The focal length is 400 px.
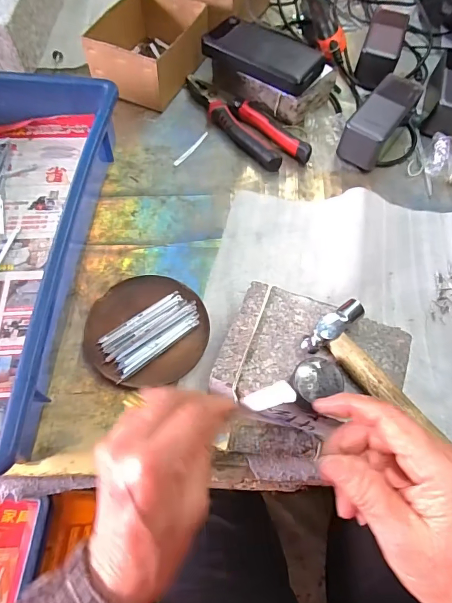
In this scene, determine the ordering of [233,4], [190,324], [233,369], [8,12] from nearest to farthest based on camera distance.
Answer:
1. [233,369]
2. [190,324]
3. [8,12]
4. [233,4]

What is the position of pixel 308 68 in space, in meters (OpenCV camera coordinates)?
(0.105, -0.296, 0.509)

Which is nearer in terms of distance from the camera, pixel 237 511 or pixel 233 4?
pixel 237 511

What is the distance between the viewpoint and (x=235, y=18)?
0.545 metres

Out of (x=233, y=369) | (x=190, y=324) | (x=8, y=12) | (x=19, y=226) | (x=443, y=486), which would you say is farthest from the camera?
(x=8, y=12)

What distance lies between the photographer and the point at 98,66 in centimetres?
52.4

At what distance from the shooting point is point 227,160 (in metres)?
0.521

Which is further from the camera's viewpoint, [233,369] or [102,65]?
[102,65]

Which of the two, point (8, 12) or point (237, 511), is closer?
point (237, 511)

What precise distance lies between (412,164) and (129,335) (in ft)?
1.388

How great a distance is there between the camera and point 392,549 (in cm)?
20.5

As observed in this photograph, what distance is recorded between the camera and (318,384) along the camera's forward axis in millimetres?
299

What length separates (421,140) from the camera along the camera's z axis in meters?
0.549

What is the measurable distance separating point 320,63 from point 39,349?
48.8 centimetres

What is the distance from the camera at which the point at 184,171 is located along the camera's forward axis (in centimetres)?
50.8

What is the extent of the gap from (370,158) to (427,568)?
44.2cm

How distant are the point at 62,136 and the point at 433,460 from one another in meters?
0.543

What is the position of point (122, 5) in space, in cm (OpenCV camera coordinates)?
(-14.2, -40.5, 54.8)

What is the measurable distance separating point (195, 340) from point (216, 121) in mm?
314

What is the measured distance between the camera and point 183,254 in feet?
1.467

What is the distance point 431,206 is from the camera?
509 mm

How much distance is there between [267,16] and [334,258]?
0.501 m

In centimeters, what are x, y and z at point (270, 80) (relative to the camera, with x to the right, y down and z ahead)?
(5.7, -28.4, 51.6)
